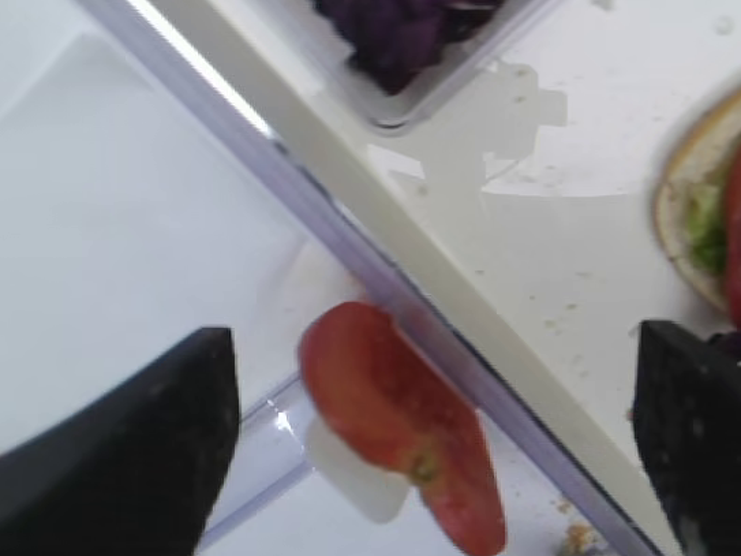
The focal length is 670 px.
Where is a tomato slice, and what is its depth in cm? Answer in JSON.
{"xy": [378, 395], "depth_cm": 19.1}
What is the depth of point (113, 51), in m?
0.208
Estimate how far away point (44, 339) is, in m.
0.240
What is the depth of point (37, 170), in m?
0.220
